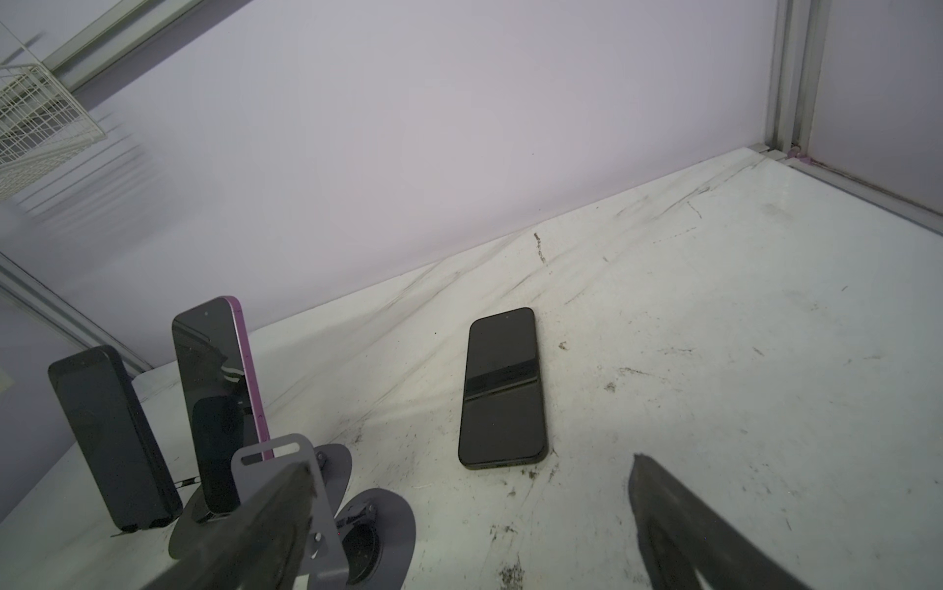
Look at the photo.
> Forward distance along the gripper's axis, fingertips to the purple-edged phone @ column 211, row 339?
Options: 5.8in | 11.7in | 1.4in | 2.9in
5.8in
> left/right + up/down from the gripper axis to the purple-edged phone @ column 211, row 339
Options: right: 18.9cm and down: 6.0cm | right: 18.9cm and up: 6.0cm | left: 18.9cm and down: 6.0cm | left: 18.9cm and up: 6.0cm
left: 18.9cm and down: 6.0cm
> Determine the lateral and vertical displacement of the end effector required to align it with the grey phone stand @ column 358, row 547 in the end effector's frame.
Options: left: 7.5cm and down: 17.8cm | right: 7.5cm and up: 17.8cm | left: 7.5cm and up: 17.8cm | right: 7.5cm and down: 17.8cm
left: 7.5cm and down: 17.8cm
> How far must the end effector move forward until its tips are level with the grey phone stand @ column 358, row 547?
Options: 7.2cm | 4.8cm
7.2cm
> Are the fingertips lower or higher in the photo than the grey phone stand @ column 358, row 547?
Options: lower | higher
higher
